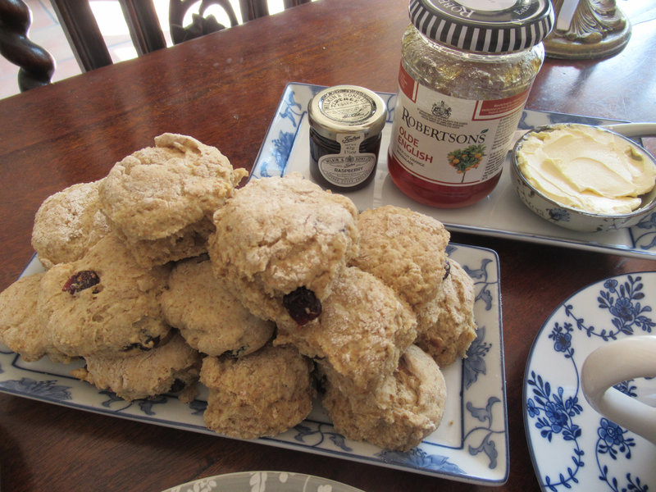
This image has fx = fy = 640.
**Question:** The jam jar lid @ (347, 111): how long? Reply in plain English.
**Answer:** Roughly 0.046 metres at its longest.

**Question:** Report the longest visible dimension of the glass jar @ (345, 136). Reply in plain English.
**Answer:** It's about 0.062 metres long.

**Question:** In the real world, how wide is the scone @ (283, 246)? Reply in plain English.
**Answer:** It measures about 0.058 metres.

**Question:** Would the glass jar @ (345, 136) make it through a 0.069 metres-wide passage? Write 1 for yes and 0 for no.
**Answer:** 1

**Question:** Seen from the camera, which is farther off, the jar label @ (451, 134) or the scone @ (283, 246)? Reply in plain English.
**Answer:** I think the jar label.

